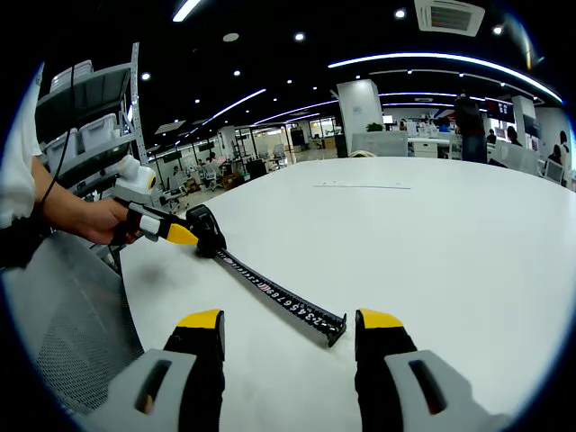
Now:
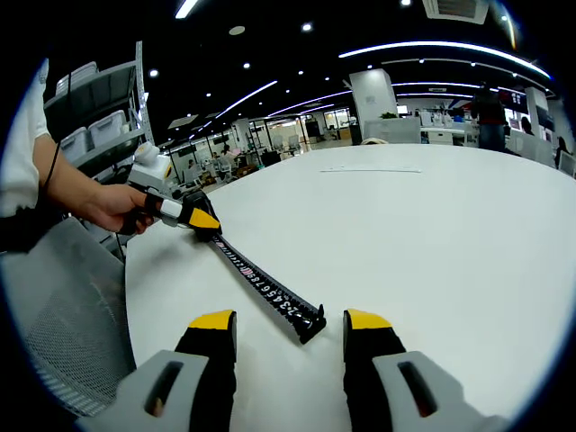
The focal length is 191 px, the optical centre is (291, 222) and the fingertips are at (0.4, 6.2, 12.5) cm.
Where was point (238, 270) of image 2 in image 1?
[256, 286]
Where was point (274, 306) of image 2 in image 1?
[300, 318]
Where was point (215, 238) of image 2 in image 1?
[221, 253]
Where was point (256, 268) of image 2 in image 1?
[274, 284]
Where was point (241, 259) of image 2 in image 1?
[255, 275]
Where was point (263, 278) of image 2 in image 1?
[282, 293]
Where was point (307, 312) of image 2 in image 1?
[331, 321]
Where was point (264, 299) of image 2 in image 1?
[289, 312]
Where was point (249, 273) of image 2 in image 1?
[267, 289]
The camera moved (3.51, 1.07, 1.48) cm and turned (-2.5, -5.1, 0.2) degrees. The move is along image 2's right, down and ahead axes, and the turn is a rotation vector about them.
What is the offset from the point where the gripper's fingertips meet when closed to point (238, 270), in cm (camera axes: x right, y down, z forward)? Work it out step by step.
Same point in image 1: (256, 286)
Lens distortion: small
With the camera's turn undone = (256, 286) rotated by (2.5, 5.1, -0.2) degrees = (274, 276)
Disparity in x = 274 − 238 = 36 px
Pixels from centre = 274 − 291 = -17 px
Depth = (focal length × move right − pixels from centre × move ahead) / disparity = (191 × 3.51 − (-17) × 1.48) / 36 = (670.41 − (-25.16)) / 36 = 695.57 / 36 = 19.3 cm
Right of the camera ≈ -5.5 cm
Down from the camera ≈ 5.1 cm
Offset = (right, down, depth) − fingertips = (-5.5, 5.1, 19.3) − (0.4, 6.2, 12.5) = (-5.9, -1.1, 6.8) cm
If I closed now, would that point be between the fingertips? no
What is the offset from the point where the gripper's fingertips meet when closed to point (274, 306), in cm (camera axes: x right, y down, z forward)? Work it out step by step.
Same point in image 1: (300, 318)
Lens distortion: small
With the camera's turn undone = (300, 318) rotated by (2.5, 5.1, -0.2) degrees = (317, 308)
Disparity in x = 317 − 274 = 43 px
Pixels from centre = 317 − 291 = 26 px
Depth = (focal length × move right − pixels from centre × move ahead) / disparity = (191 × 3.51 − 26 × 1.48) / 43 = (670.41 − 38.48) / 43 = 631.93 / 43 = 14.7 cm
Right of the camera ≈ -1.4 cm
Down from the camera ≈ 6.9 cm
Offset = (right, down, depth) − fingertips = (-1.4, 6.9, 14.7) − (0.4, 6.2, 12.5) = (-1.8, 0.7, 2.2) cm
If I closed now, would that point be between the fingertips? no
